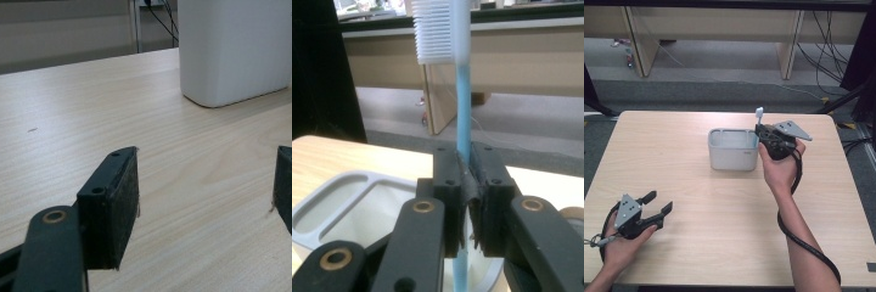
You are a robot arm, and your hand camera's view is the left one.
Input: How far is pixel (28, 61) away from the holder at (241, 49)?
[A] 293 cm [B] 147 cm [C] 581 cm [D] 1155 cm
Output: B
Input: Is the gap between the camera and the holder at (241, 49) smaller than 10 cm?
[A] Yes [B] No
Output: B
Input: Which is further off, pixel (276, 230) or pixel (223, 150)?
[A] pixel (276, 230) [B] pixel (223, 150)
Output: B
